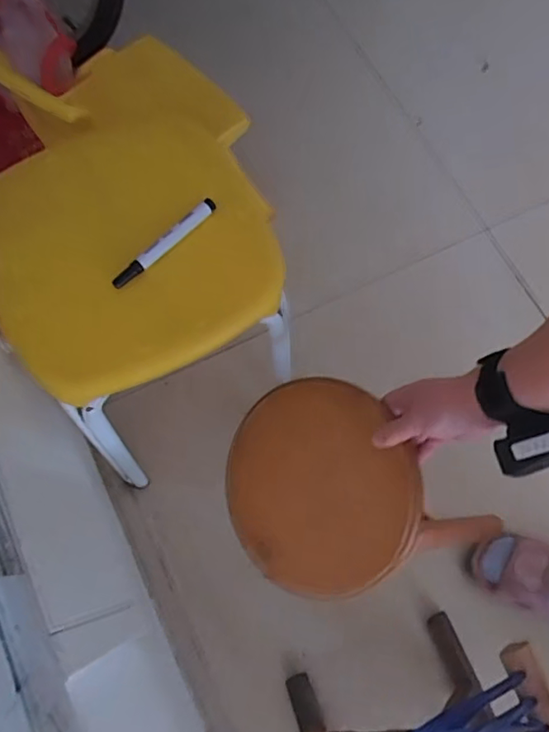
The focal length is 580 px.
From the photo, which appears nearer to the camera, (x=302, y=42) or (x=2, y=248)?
(x=2, y=248)

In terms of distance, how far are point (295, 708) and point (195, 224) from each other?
689mm

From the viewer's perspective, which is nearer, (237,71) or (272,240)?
(272,240)

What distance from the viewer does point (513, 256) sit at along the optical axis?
3.667ft

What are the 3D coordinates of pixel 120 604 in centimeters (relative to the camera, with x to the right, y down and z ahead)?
(-15.3, 23.8, 57.6)

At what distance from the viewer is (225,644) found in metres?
0.879

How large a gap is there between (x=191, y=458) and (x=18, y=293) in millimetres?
470

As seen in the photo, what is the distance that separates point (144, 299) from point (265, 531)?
282 millimetres

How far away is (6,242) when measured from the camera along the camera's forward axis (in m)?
0.542

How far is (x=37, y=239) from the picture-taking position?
0.550 metres

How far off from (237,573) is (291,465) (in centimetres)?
40.0

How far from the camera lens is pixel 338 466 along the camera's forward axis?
1.937 feet

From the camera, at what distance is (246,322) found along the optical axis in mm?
581

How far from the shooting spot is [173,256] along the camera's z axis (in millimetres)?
561

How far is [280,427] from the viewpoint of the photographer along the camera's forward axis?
62.0cm

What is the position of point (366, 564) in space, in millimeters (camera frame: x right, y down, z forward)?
(92, 199, 578)

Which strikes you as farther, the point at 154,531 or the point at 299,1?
the point at 299,1

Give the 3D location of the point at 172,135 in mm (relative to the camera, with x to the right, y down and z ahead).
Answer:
(-108, -243, 610)

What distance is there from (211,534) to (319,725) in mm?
315

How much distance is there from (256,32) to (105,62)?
0.738m

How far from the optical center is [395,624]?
92.5 cm

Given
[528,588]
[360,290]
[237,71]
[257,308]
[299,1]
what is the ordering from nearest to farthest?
1. [257,308]
2. [528,588]
3. [360,290]
4. [299,1]
5. [237,71]

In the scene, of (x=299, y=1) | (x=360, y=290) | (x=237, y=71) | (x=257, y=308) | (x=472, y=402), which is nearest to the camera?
(x=472, y=402)
